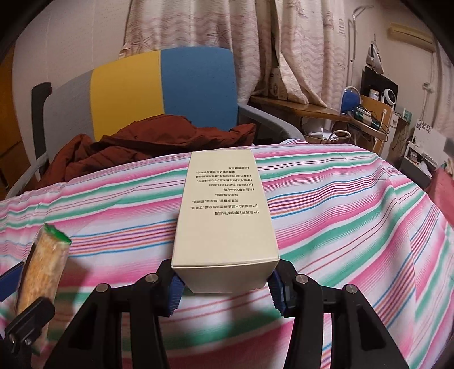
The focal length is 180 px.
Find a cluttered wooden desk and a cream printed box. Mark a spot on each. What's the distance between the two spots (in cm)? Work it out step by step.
Cluttered wooden desk: at (321, 111), depth ≈ 78.2 cm
Cream printed box: at (224, 210), depth ≈ 9.6 cm
Gap across the image ≈ 72.9 cm
Depth gap = 78.2 - 9.6 = 68.6 cm
Distance = √(gap across the image² + depth gap²) = √(72.9² + 68.6²) = 100.1 cm
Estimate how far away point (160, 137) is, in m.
0.396
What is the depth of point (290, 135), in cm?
50.9
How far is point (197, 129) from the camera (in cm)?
46.0
